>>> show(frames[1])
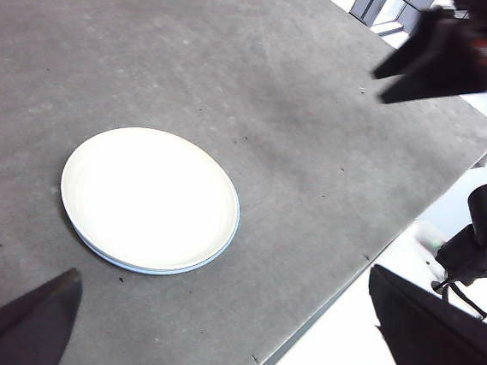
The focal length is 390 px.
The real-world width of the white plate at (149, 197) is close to 0.21 m.
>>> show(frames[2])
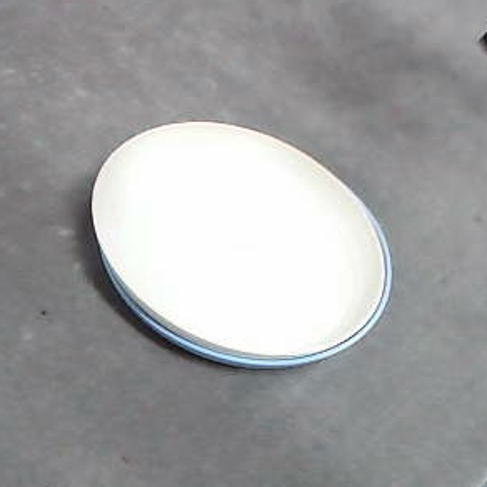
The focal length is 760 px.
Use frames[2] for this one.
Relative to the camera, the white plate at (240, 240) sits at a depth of 0.52 m.
